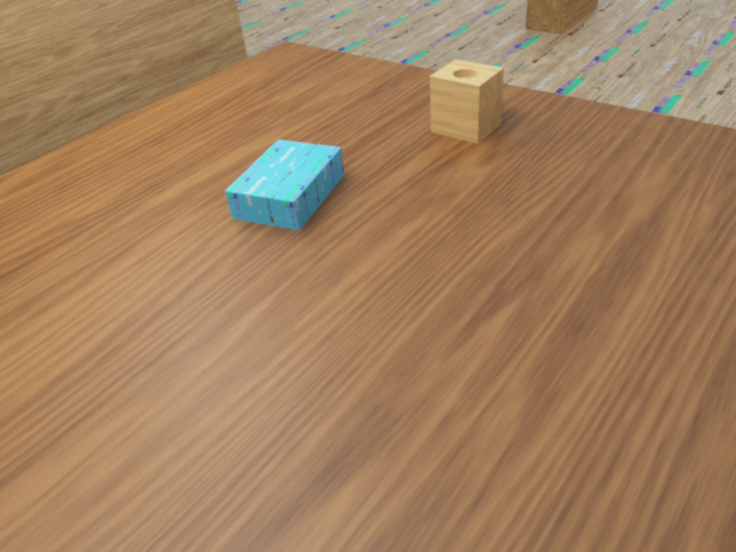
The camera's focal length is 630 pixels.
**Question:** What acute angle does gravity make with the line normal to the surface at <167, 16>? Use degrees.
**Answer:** 90°.

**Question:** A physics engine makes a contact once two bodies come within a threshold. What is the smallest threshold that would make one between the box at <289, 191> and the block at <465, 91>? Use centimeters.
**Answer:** 14.7 cm.

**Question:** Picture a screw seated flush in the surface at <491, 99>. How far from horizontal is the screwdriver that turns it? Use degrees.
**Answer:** 0°.

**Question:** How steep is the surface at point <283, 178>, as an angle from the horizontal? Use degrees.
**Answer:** 0°.

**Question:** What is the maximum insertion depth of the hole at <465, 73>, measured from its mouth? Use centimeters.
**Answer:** 1.1 cm.

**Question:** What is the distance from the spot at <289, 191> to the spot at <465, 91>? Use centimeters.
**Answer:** 25.9 cm.

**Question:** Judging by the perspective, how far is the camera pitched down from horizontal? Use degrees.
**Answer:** 39°.

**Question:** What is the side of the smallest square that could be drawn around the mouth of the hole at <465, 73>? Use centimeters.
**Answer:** 3.1 cm.

